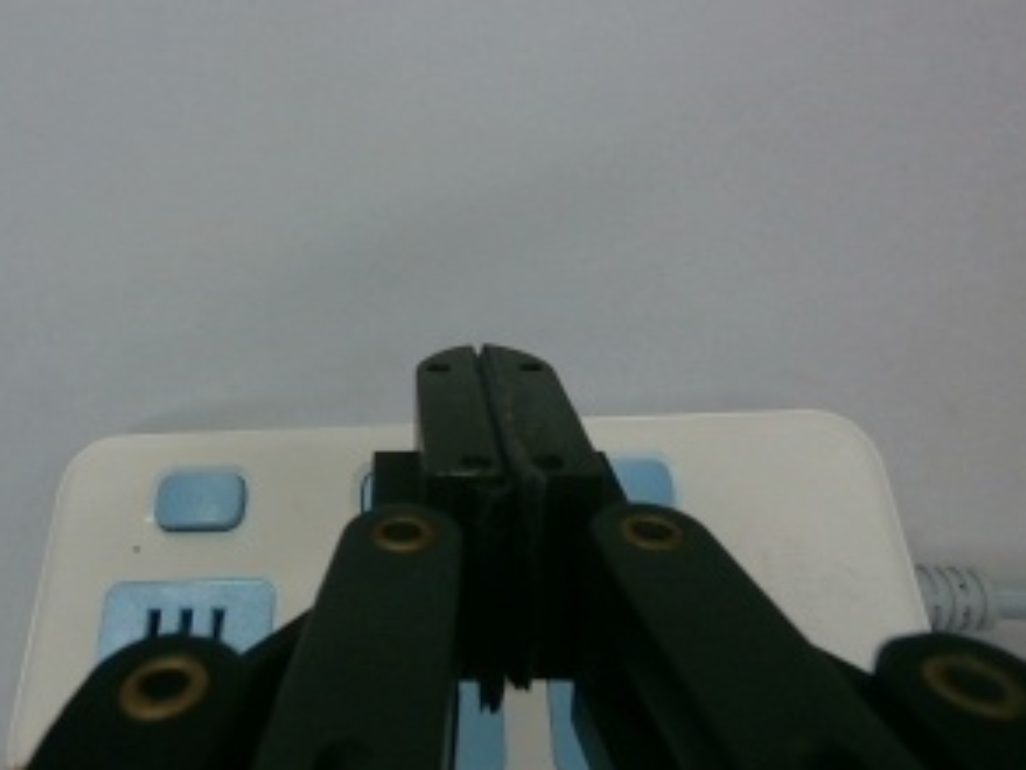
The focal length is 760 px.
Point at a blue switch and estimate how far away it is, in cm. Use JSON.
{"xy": [201, 502], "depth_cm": 15.4}
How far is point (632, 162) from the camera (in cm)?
22.1
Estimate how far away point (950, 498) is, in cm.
17.2
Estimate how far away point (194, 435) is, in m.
0.163
